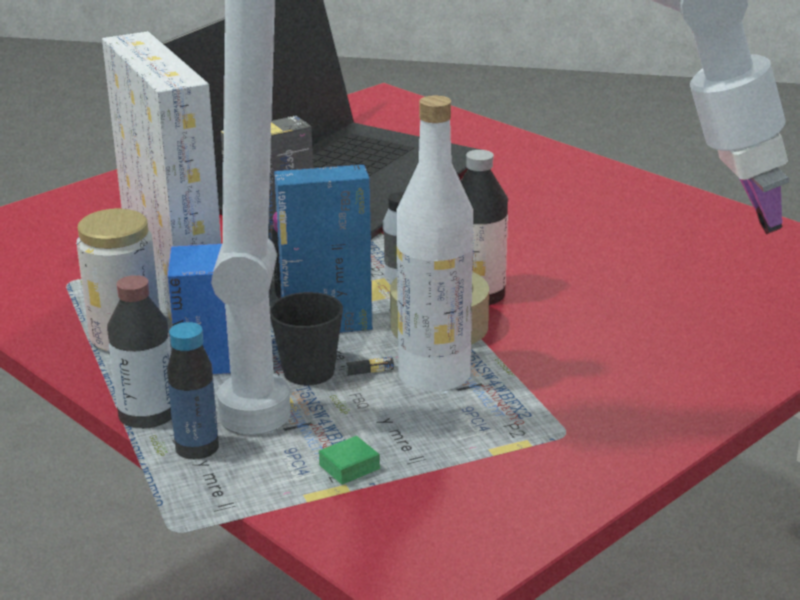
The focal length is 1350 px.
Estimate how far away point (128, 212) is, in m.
1.456
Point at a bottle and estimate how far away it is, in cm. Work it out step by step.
Position in the image: (434, 262)
Opposite edges: (435, 96), (435, 390)
Span in the image = 390 - 96 = 294 px
Actual span ≈ 30.6 cm
Depth = focal length × actual span / span in the image = 1350 × 30.6 / 294 = 140.5 cm
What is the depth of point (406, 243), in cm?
133.1
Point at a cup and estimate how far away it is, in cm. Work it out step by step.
Position in the image: (307, 344)
Opposite edges: (306, 292), (306, 385)
Span in the image = 385 - 292 = 93 px
Actual span ≈ 10.0 cm
Depth = focal length × actual span / span in the image = 1350 × 10.0 / 93 = 145.2 cm
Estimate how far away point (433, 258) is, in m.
1.324
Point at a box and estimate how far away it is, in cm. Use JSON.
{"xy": [327, 238], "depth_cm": 144.8}
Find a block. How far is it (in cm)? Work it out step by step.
Position in the image: (349, 459)
Opposite edges: (325, 469), (374, 450)
Span in the image = √((374 - 325)² + (469 - 450)²) = 53 px
Actual span ≈ 4.9 cm
Depth = focal length × actual span / span in the image = 1350 × 4.9 / 53 = 124.8 cm
